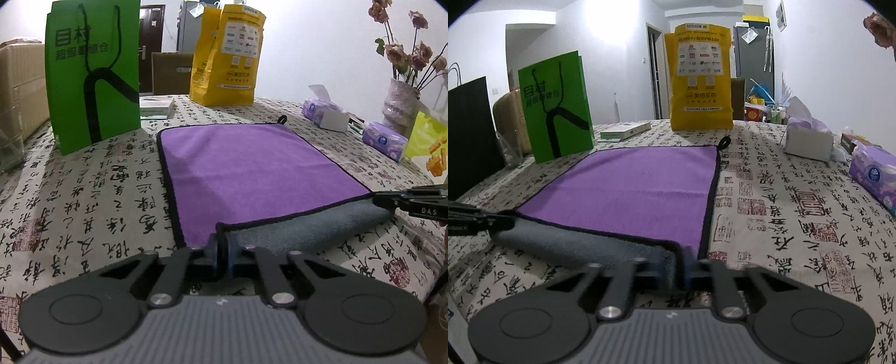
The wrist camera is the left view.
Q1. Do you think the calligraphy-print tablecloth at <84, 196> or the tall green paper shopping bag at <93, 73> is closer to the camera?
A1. calligraphy-print tablecloth

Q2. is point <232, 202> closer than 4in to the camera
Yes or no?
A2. no

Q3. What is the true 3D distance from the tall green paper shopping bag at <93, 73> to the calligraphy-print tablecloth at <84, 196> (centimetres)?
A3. 21.1

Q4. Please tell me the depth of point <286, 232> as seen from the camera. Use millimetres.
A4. 176

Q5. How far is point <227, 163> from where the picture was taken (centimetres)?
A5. 29.0

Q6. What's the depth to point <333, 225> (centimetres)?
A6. 18.6

